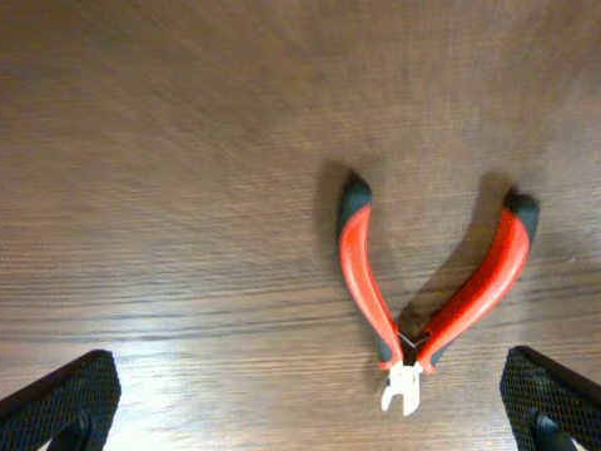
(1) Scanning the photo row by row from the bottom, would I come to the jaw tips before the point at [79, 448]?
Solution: No.
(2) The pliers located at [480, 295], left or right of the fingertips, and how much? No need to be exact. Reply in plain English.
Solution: Should be 7 cm to the right.
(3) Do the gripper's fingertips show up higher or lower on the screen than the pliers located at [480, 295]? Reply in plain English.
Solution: The gripper's fingertips are lower in the 2D image.
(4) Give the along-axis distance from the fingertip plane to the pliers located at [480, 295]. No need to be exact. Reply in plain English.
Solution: Approx. 6 cm.
